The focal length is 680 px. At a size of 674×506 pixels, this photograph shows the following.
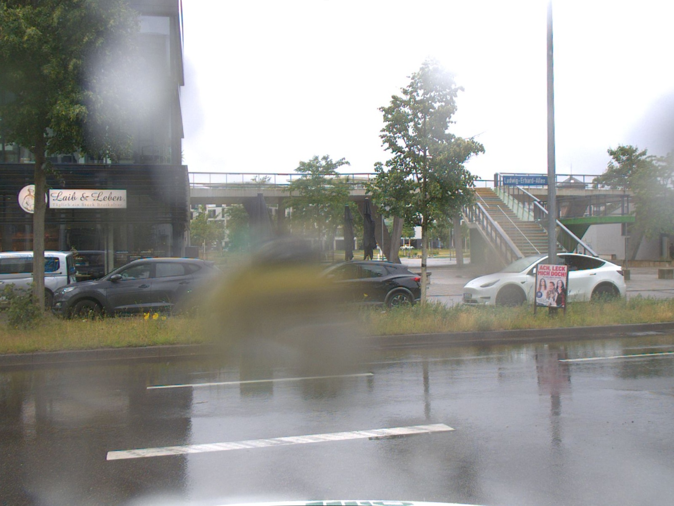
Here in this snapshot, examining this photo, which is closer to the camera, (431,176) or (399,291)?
(431,176)

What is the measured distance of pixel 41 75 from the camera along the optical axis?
12.2 m

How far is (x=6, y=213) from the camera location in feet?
104

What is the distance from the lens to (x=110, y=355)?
11249 millimetres

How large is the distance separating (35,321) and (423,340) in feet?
26.4

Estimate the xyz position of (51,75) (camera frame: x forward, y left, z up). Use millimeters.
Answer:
(12226, 5189, 3071)

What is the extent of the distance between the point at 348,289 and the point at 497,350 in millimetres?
5559

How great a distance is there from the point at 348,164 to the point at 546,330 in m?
35.5

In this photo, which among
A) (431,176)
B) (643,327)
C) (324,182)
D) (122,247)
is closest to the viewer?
(643,327)

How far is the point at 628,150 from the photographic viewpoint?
7832 centimetres

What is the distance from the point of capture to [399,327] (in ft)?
43.0

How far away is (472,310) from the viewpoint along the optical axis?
1603 cm

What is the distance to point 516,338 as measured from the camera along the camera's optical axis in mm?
13372

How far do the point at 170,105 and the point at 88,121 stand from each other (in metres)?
19.0

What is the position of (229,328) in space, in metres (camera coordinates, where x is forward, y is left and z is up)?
(13.18, 2.09, -1.40)

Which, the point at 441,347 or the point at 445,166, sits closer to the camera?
the point at 441,347

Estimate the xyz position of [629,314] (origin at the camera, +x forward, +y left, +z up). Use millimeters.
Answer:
(15132, -6460, -1295)

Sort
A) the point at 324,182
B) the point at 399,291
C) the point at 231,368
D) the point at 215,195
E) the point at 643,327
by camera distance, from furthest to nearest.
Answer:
the point at 215,195, the point at 324,182, the point at 399,291, the point at 643,327, the point at 231,368

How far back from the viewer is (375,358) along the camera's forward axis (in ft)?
42.6

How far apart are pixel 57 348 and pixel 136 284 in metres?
5.52

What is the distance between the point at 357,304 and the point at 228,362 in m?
4.43

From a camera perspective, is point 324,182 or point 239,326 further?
point 324,182

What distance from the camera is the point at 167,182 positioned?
91.8ft
